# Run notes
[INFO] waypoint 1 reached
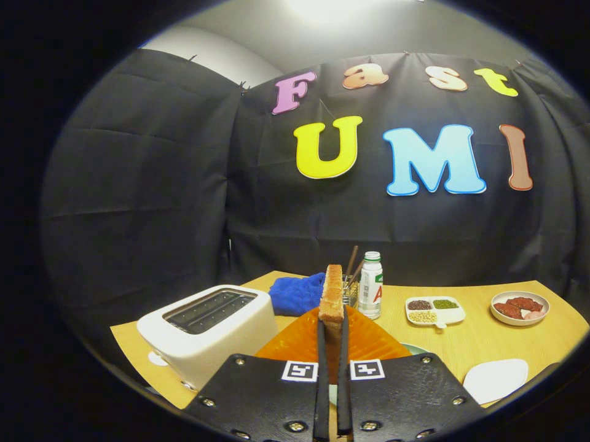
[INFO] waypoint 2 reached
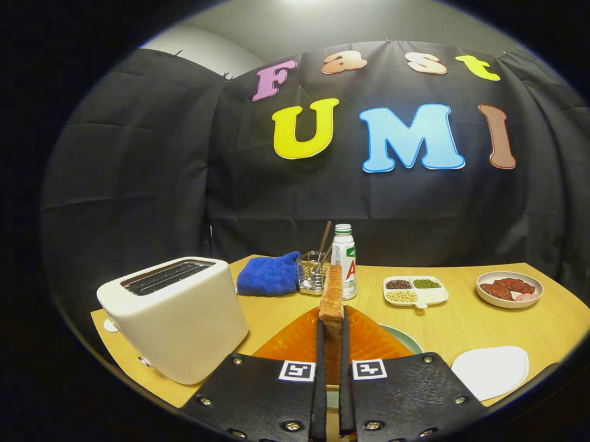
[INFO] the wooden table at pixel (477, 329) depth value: 20 centimetres
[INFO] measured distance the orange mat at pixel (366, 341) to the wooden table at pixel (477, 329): 35 centimetres
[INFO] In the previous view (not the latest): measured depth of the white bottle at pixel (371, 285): 43 centimetres
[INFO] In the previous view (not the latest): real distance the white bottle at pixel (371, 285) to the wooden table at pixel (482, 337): 33 centimetres
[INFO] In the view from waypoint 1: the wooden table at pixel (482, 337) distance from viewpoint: 22 centimetres
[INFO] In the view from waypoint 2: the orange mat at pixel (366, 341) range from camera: 8 centimetres
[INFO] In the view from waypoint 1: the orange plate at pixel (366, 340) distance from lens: 8 centimetres
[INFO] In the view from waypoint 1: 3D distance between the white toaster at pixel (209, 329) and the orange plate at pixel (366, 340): 20 centimetres
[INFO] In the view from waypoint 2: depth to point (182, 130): 89 centimetres
